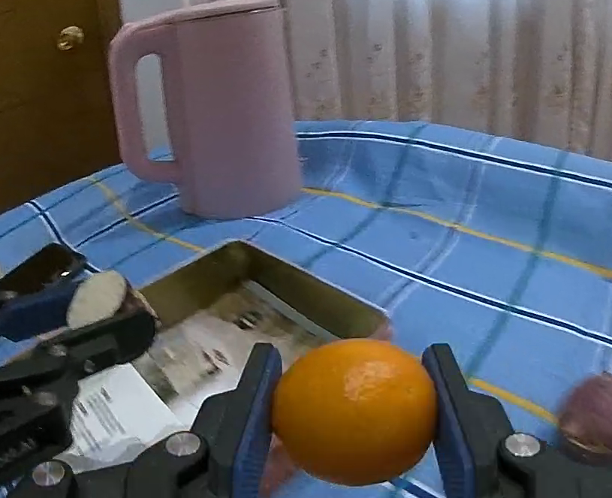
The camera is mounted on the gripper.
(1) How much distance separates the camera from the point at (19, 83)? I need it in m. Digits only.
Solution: 0.893
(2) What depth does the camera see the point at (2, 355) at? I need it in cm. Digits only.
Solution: 30.6
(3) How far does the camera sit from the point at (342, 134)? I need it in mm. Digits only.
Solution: 520
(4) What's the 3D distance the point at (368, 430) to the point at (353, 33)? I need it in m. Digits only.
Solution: 1.107
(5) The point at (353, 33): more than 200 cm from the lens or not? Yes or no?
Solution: No.
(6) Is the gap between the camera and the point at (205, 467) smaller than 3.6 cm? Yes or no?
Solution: No.
